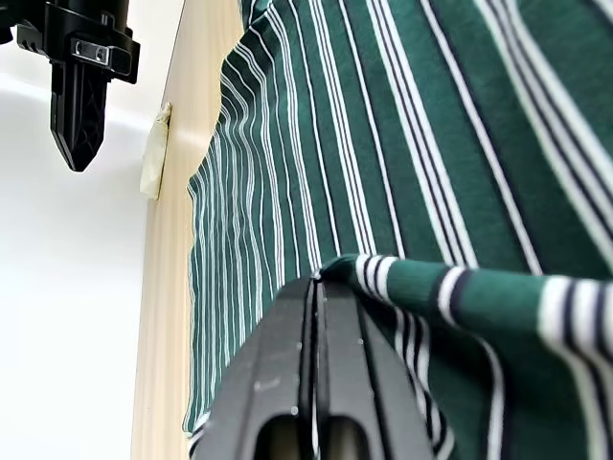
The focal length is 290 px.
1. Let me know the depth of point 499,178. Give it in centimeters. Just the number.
8.9
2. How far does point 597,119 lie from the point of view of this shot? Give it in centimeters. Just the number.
7.0
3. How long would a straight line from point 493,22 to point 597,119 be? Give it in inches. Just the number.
1.9
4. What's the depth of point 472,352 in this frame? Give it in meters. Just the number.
0.063
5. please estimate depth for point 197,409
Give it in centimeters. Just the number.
28.8
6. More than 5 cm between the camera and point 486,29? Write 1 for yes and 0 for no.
1
